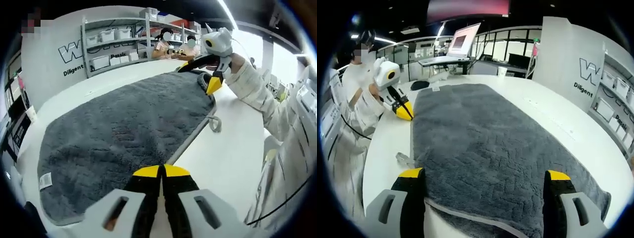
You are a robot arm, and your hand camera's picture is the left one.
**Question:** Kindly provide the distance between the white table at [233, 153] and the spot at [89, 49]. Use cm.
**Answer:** Looks like 276.2 centimetres.

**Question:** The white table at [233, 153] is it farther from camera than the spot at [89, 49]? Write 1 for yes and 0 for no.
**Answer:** 0

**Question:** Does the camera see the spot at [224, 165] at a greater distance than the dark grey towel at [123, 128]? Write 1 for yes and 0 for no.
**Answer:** 0

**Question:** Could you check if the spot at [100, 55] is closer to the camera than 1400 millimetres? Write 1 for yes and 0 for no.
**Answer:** 0

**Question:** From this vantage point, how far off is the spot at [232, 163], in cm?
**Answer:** I'd say 11.6 centimetres.

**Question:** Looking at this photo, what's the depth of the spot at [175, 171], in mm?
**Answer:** Somewhere near 89 millimetres.

